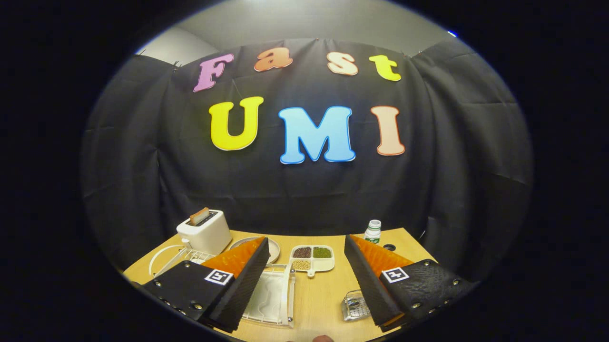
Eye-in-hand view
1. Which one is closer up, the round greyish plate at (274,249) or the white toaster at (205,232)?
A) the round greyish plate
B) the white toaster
B
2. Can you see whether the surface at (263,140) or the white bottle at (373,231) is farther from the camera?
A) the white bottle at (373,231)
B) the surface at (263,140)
B
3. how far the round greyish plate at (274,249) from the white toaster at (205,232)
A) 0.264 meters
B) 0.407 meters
A
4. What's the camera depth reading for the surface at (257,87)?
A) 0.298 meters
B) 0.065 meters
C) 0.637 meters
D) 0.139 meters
C
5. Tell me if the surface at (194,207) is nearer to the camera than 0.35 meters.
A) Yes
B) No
B
